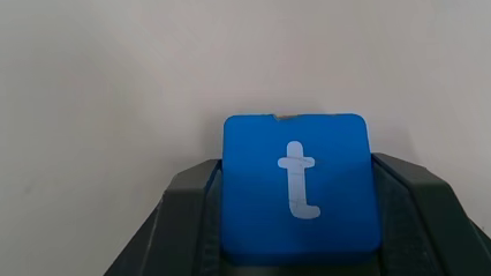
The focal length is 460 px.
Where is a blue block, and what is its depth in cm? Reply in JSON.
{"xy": [297, 174], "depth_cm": 9.2}
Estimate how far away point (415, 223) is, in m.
0.070
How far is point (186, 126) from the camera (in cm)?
11.3
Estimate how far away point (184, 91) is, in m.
0.119
